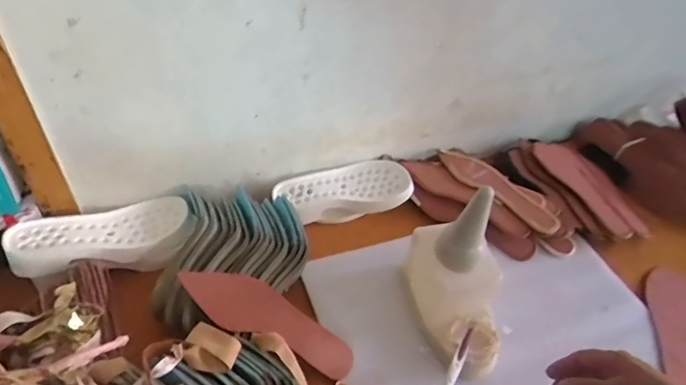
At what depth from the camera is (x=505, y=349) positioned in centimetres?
68.6

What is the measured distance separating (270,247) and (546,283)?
46.2cm

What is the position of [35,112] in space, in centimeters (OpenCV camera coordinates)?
(-40.2, -10.4, 60.9)

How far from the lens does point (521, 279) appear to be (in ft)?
2.524

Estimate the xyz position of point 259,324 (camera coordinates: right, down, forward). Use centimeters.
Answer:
(-11.3, 17.9, 63.6)

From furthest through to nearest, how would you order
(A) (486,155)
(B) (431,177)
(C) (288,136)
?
(A) (486,155) > (B) (431,177) > (C) (288,136)

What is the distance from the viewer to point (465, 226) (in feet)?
2.004

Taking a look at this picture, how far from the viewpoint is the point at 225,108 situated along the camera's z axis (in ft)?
2.362

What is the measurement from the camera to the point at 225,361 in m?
0.550

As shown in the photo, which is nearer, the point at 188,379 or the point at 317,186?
the point at 188,379

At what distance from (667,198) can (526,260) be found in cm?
35.1

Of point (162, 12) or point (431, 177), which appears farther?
point (431, 177)

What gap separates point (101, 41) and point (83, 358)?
0.379 metres

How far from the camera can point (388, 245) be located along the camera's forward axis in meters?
0.780

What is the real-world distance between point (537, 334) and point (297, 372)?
0.387 m

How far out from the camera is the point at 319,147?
2.674 feet

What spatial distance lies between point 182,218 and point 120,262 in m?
0.115

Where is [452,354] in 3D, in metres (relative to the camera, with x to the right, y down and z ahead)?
(0.150, 0.221, 0.638)

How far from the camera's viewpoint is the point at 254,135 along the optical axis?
0.767 m

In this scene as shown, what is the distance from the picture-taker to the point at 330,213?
0.826 m

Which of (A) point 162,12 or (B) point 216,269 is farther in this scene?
(B) point 216,269

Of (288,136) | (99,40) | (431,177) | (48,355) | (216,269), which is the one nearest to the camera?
(48,355)

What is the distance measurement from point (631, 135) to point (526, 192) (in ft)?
1.009
